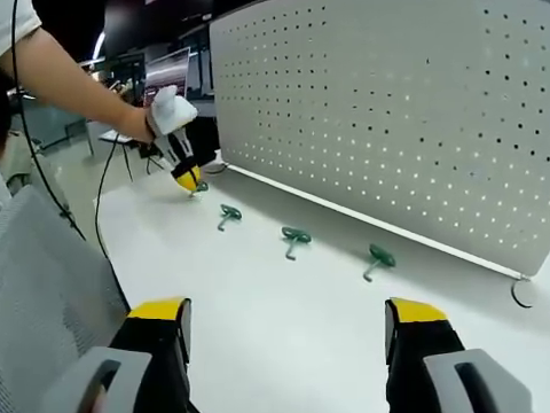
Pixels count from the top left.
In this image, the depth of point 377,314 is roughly 231 mm.
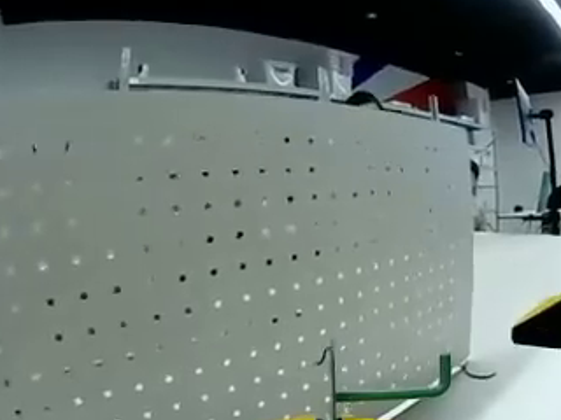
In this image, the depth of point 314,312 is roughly 336 mm.
